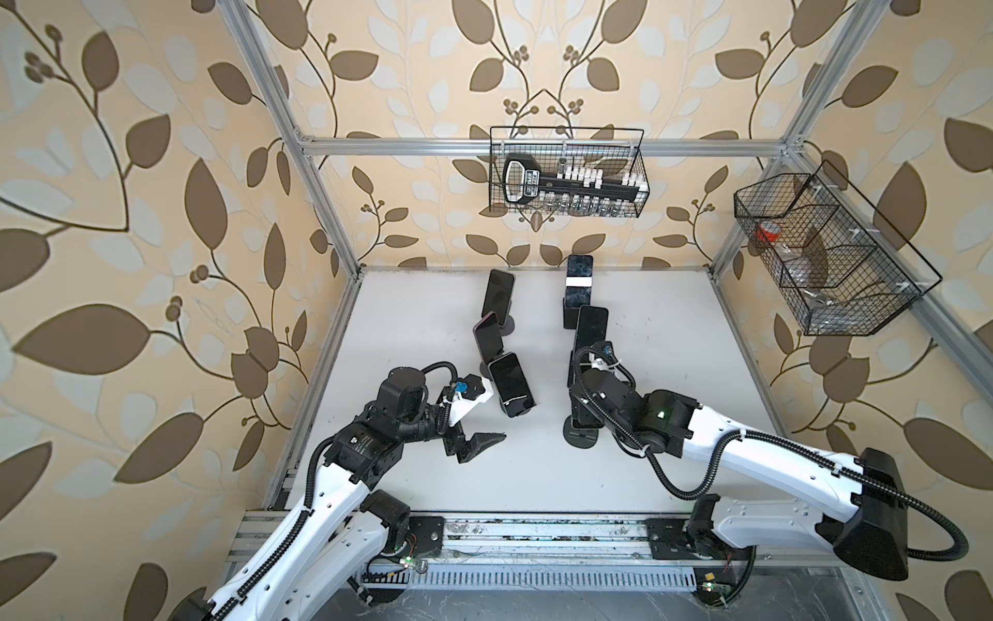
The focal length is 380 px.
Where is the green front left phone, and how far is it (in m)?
(512, 386), 0.872 m
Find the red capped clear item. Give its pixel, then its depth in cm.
(768, 231), 89.4 cm
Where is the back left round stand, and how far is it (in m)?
(507, 328), 1.075 m
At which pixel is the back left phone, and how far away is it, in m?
(499, 287), 1.014 m
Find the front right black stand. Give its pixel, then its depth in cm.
(577, 437), 84.1 cm
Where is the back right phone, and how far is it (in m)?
(580, 268), 1.033 m
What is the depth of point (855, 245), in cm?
72.5
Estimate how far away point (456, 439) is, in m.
0.61
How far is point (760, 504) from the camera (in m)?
0.58
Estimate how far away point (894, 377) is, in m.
0.68
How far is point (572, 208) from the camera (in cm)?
90.7
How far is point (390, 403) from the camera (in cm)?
55.1
